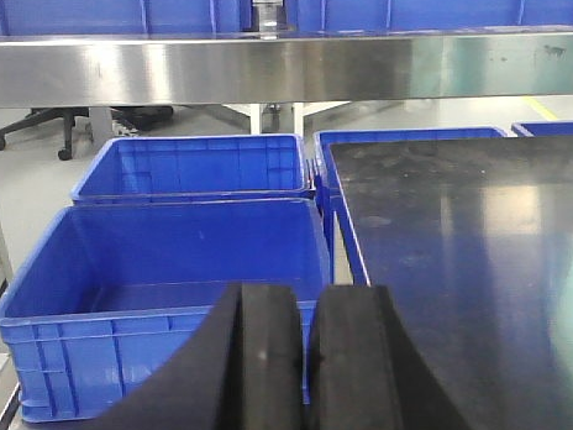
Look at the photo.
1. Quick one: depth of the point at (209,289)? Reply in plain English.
1124 mm or so.
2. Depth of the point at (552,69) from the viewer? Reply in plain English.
The depth is 574 mm.
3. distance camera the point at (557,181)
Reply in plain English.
Close to 520 mm.
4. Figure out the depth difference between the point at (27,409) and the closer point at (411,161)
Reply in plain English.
303 mm.
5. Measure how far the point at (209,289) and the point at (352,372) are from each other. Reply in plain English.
About 1051 mm.
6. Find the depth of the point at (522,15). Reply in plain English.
Looks like 619 mm.
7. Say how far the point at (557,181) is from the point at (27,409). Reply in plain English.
My estimate is 753 mm.
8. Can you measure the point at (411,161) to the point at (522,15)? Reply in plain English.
About 203 mm apart.
